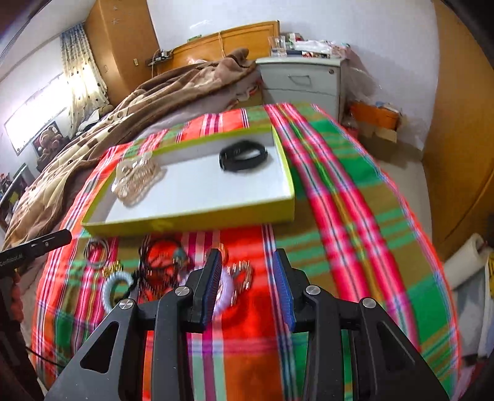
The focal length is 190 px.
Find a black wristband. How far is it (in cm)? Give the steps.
Location: (230, 162)
Endpoints: (219, 159), (267, 151)
Size in the image = √((267 - 219)² + (159 - 151)²) = 49 px
True size ≈ 6.3 cm
Depth = focal length · true size / size in the image = 190 · 6.3 / 49 = 24.4 cm
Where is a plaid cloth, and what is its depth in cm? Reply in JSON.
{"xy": [355, 237], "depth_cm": 15.6}
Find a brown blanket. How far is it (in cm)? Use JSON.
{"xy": [153, 106], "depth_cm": 58.9}
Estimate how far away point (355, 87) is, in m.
0.759
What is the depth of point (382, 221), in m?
0.158
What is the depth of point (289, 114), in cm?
34.0
